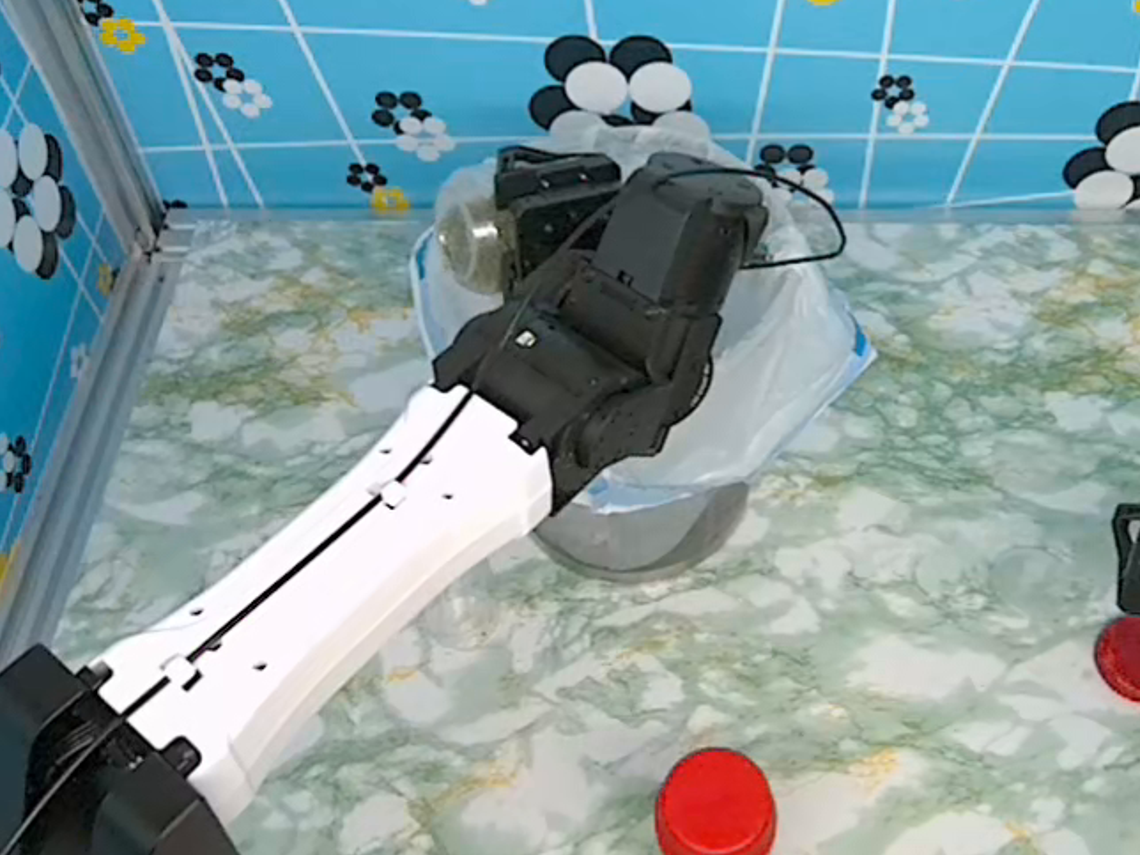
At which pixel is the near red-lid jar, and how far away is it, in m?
(716, 813), 0.753 m
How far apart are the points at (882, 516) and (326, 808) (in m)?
0.461
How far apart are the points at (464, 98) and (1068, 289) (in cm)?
57.0
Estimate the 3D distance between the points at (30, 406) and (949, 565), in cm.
77.8
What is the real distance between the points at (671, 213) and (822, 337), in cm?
31.4
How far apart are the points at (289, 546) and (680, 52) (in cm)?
73.8
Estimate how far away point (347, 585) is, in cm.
48.4
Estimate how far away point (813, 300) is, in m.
0.844
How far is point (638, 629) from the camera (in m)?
0.963
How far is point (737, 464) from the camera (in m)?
0.859
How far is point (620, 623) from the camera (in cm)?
96.8
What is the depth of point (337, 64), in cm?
114.8
